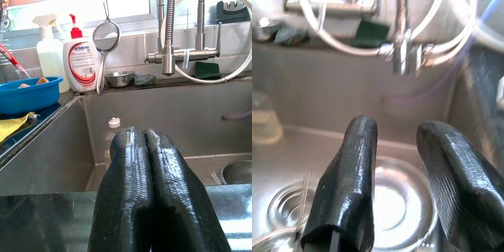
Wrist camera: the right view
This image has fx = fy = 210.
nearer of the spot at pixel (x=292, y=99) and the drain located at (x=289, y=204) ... the drain located at (x=289, y=204)
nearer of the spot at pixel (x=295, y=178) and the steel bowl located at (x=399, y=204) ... the steel bowl located at (x=399, y=204)
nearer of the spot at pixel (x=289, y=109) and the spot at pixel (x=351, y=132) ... the spot at pixel (x=351, y=132)
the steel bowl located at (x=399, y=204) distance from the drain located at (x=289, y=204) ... 207 mm
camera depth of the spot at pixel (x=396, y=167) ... 416 mm
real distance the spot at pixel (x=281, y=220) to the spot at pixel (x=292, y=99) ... 288 mm
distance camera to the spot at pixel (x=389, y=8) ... 384 mm
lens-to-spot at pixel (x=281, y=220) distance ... 359 mm
